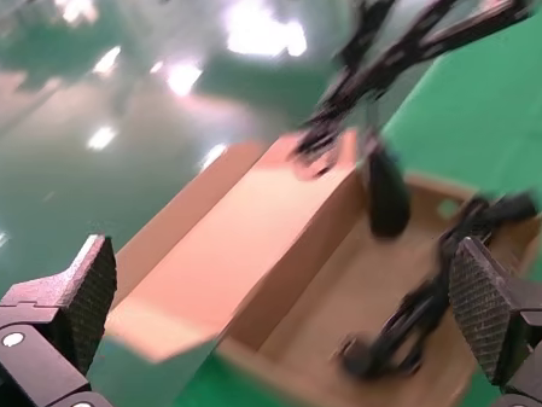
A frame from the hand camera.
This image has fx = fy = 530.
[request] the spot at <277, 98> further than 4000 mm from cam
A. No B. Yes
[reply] A
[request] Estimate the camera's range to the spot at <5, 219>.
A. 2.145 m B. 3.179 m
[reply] A
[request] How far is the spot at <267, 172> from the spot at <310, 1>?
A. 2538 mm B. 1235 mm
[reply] A
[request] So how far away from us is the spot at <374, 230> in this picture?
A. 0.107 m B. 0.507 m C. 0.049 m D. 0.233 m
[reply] B
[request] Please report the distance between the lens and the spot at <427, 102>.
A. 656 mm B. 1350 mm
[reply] A
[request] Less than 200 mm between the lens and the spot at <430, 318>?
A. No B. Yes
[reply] A
